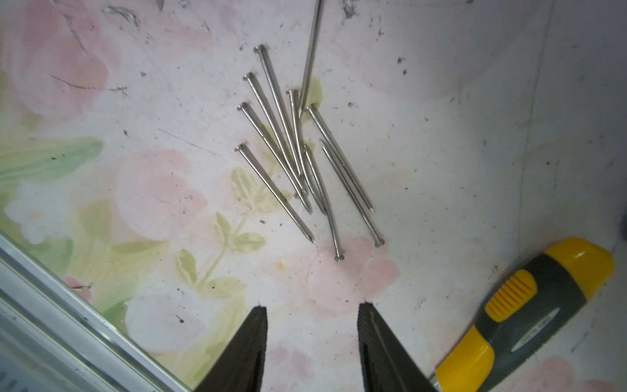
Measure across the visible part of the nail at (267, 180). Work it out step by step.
Real size ~ 7.3 cm
Opposite edges: (239, 145), (313, 237)
Apparent size = sqrt((313 - 239)**2 + (237 - 145)**2) = 118 px
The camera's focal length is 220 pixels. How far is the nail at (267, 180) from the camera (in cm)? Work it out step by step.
Depth = focal length * real size / apparent size = 220 * 7.3 / 118 = 13.6 cm
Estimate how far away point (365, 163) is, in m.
0.14
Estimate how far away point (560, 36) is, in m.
0.12
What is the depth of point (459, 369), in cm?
15.4
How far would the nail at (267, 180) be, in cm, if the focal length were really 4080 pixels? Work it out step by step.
Depth = focal length * real size / apparent size = 4080 * 7.3 / 118 = 252.4 cm
